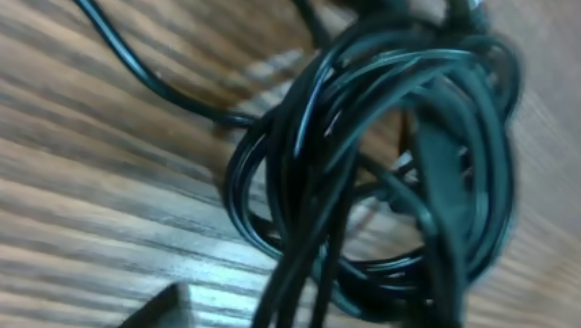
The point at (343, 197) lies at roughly 105 mm from the camera.
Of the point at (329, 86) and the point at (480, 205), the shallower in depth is the point at (329, 86).
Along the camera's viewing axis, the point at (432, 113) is 122 mm out.
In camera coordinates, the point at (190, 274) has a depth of 132 mm.
